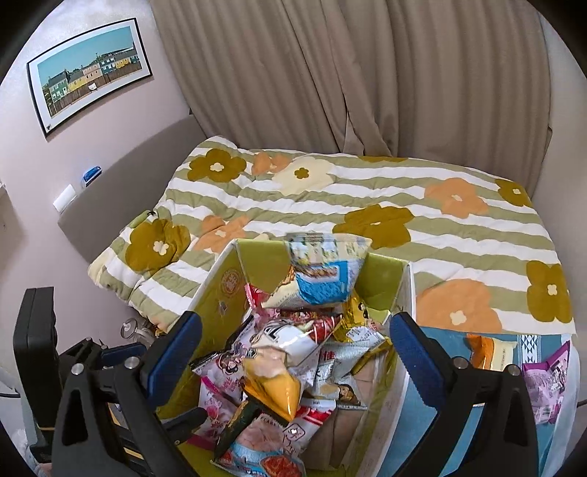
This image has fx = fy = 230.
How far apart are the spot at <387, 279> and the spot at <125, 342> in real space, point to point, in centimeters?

approximately 122.5 centimeters

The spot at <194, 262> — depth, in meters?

approximately 0.749 meters

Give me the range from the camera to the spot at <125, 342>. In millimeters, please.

approximately 848 millimeters

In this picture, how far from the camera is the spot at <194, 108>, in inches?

approximately 44.4 inches

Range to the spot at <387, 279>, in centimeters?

approximately 26.9 centimeters

